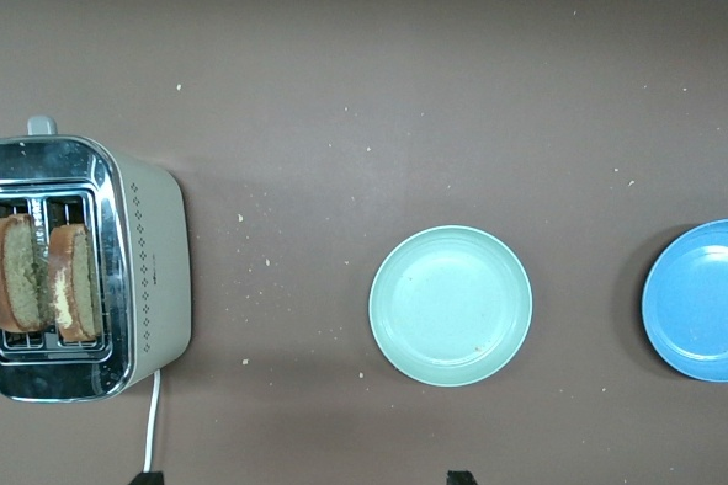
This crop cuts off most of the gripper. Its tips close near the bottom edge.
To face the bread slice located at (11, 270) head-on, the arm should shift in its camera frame up.
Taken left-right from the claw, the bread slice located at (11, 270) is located twenty-seven centimetres left.
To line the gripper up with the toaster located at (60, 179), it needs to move twenty-four centimetres left.
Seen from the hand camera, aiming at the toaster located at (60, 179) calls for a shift up.
